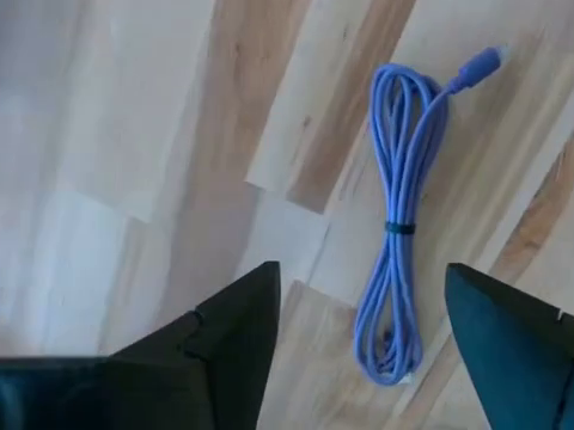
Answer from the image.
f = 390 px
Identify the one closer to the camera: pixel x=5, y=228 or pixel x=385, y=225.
Pixel x=385, y=225
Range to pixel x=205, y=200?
21.6 cm
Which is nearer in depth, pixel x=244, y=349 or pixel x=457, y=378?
Pixel x=244, y=349
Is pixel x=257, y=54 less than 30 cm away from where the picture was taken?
Yes
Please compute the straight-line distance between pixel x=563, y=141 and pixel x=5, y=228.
31.5 cm
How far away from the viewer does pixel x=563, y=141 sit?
16.3 cm
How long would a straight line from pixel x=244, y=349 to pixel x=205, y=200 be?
14.9 cm
